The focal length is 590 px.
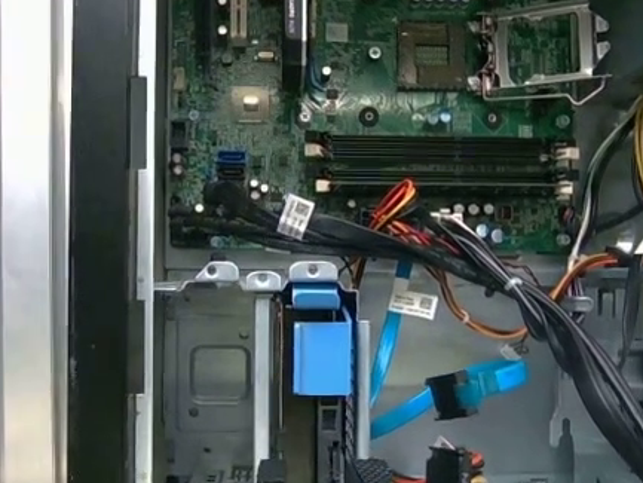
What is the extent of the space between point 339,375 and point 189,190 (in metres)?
0.177

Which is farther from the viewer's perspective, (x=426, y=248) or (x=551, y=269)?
(x=551, y=269)

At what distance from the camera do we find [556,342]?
11.28 inches

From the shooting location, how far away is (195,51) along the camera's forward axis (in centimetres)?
35.1

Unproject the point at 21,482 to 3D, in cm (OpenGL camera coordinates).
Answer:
(-18.6, -15.0, -34.8)

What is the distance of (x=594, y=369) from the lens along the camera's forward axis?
0.264 m

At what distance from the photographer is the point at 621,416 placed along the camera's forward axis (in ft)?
0.826

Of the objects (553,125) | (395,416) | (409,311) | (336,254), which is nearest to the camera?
(395,416)

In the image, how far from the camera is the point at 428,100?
362 millimetres

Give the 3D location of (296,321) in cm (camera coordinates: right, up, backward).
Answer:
(-0.9, -2.9, -21.2)

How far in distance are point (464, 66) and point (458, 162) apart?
0.198ft

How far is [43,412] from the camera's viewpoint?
351 mm

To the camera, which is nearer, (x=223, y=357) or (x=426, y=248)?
(x=426, y=248)

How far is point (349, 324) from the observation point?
21.4cm

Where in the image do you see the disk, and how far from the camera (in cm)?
[320, 351], 21.0 cm

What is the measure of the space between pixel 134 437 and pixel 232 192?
5.43 inches

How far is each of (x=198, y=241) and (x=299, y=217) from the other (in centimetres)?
8.9

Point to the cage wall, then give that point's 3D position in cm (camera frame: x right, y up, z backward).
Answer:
(198, 373), at (-7.6, -8.1, -35.5)

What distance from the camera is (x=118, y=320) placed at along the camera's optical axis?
0.188 m
